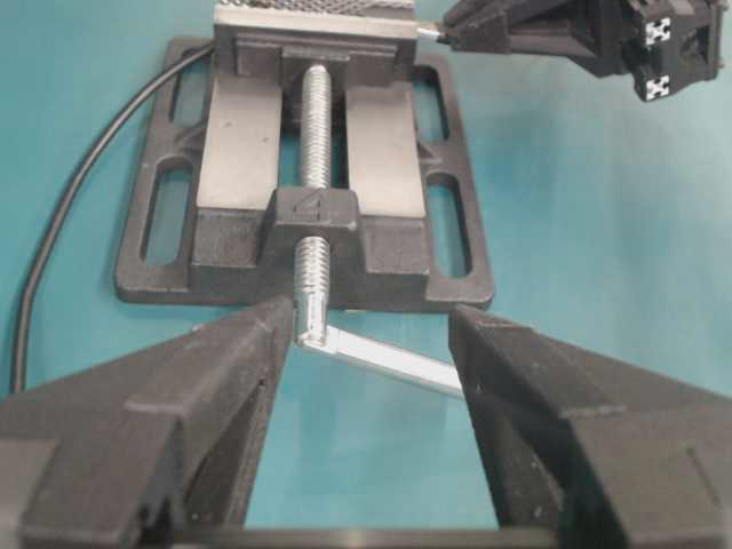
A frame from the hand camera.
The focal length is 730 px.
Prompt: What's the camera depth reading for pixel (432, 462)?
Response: 11.3 inches.

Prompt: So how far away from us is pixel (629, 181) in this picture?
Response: 15.9 inches.

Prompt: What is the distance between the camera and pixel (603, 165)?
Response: 16.2 inches.

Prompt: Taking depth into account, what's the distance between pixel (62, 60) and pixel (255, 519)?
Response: 11.5 inches.

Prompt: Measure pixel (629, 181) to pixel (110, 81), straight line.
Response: 11.7 inches.

